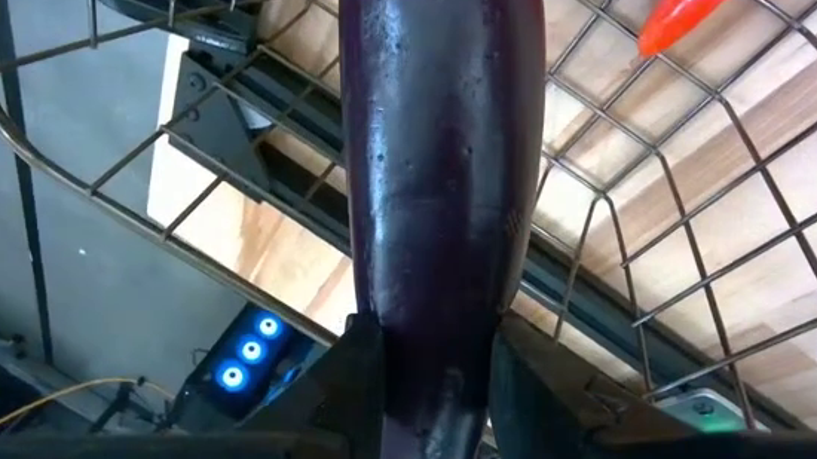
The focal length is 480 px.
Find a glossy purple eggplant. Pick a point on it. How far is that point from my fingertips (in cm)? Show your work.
Where the fingertips would meet: pixel (436, 333), depth ≈ 11.0 cm
Glossy purple eggplant: pixel (441, 34), depth ≈ 8.2 cm
Forward = object depth - fingertip depth = 8.2 - 11.0 = -2.8 cm
Right of the fingertips ≈ -0.2 cm
Down from the fingertips ≈ -5.6 cm
Straight-line distance = sqrt(forward^2 + right^2 + down^2) = sqrt((-2.8)^2 + (-0.2)^2 + (-5.6)^2) = 6.3 cm
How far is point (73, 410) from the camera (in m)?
3.565
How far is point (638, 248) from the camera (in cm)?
22.7
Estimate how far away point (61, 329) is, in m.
3.216
